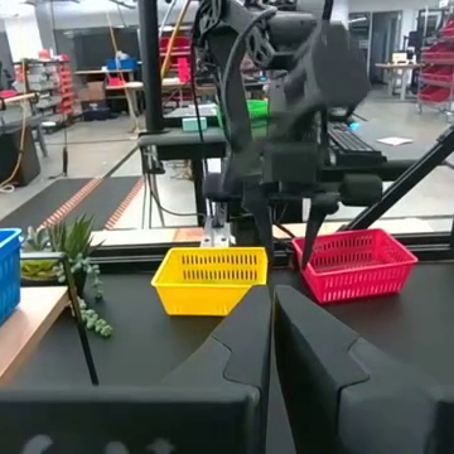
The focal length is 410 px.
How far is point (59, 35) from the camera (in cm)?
457.9
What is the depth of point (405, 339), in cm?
50.2
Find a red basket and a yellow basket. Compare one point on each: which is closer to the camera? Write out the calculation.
Red basket: pixel (375, 269), depth: about 56.7 cm
Yellow basket: pixel (203, 265), depth: about 64.4 cm
Comparison: 56.7 < 64.4
Closer to the camera: red basket
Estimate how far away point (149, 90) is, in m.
1.059
